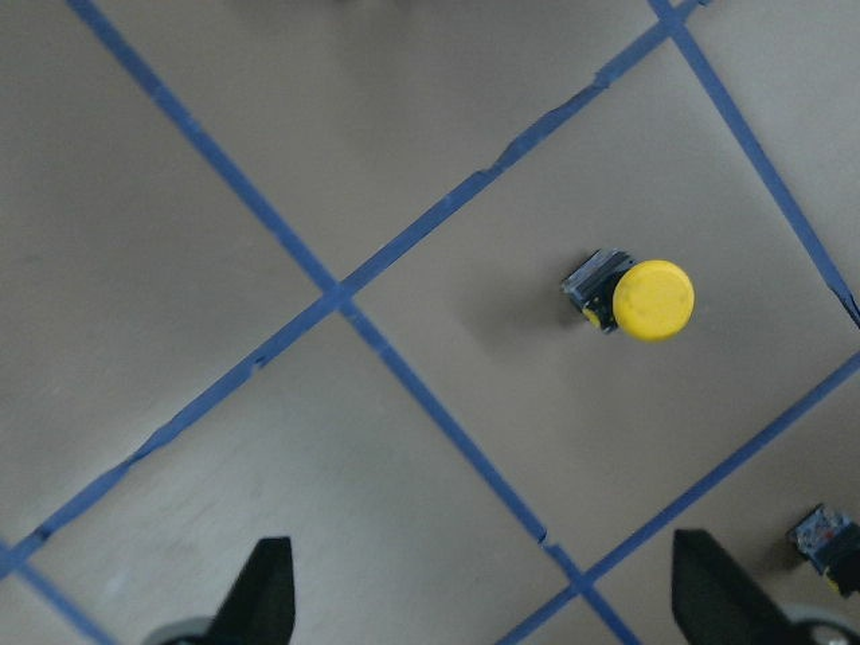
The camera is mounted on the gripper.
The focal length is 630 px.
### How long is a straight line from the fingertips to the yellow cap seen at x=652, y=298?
approximately 6.5 in

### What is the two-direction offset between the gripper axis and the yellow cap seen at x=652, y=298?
right: 3.4 in, up: 2.1 in

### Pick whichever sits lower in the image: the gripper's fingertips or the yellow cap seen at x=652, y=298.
the gripper's fingertips

